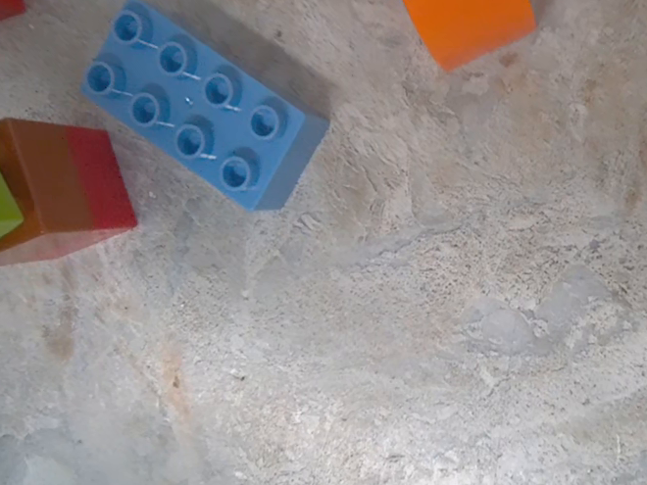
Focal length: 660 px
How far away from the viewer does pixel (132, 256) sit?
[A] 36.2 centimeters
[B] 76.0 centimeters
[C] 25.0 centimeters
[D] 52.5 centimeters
[C]
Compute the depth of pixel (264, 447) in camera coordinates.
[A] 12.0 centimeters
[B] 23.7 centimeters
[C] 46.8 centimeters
[B]
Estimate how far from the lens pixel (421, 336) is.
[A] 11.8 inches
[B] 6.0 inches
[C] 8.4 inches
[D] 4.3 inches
[C]
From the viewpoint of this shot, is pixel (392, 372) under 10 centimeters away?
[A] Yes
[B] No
[B]
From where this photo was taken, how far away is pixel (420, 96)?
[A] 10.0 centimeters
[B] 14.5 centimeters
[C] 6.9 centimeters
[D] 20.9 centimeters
[D]
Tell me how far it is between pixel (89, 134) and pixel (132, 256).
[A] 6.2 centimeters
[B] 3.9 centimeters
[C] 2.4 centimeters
[B]
